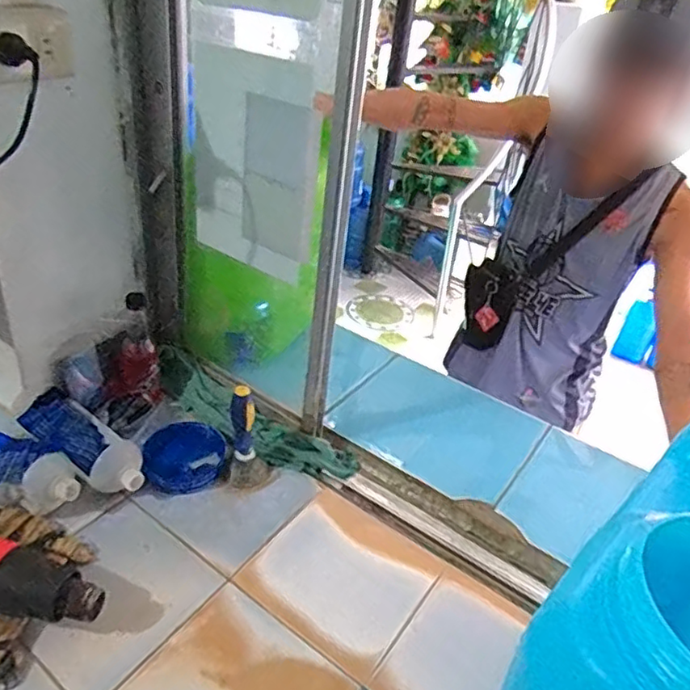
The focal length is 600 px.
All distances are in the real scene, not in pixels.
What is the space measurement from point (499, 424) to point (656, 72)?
633mm

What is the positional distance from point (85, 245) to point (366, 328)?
2.17 metres

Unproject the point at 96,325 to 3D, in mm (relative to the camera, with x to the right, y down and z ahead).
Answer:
(-394, -32, 942)

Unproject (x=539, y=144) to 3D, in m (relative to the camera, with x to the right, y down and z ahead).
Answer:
(0.372, -0.386, 1.153)

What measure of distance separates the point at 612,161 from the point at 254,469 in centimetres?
82.1

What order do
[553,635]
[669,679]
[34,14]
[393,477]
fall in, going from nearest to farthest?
1. [669,679]
2. [553,635]
3. [34,14]
4. [393,477]

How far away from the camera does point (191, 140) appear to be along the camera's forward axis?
84.4 cm

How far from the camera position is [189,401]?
100.0 centimetres

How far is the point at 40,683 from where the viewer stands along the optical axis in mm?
633

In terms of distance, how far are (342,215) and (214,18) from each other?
0.986 ft

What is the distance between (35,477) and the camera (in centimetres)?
77.7

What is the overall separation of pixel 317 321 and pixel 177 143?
0.34m

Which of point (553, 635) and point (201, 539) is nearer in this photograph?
point (553, 635)

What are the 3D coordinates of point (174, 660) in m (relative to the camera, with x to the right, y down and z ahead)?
(-0.187, 0.342, 0.669)

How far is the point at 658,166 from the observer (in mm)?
1087

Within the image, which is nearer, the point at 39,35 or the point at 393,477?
the point at 39,35

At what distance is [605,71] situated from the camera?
101.3 cm

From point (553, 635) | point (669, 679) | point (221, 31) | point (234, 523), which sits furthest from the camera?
point (234, 523)

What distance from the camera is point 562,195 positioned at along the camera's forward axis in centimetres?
114.8

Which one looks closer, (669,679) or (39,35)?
(669,679)

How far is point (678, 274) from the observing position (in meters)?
1.07

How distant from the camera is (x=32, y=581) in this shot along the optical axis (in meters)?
0.66

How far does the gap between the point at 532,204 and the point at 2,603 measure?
3.521 feet
